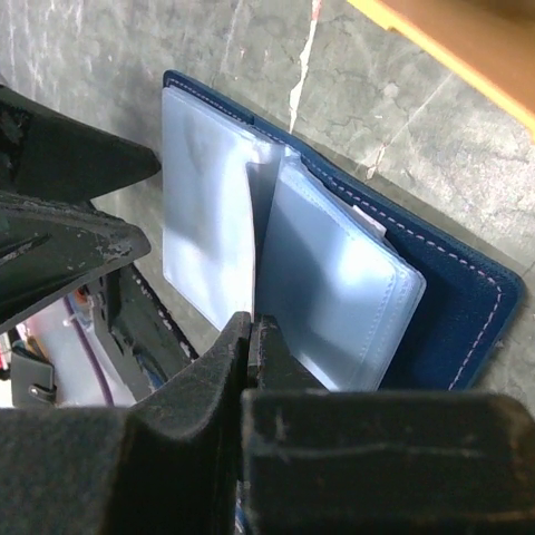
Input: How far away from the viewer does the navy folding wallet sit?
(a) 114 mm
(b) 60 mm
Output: a
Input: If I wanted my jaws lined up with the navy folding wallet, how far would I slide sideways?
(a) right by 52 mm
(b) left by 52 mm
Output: a
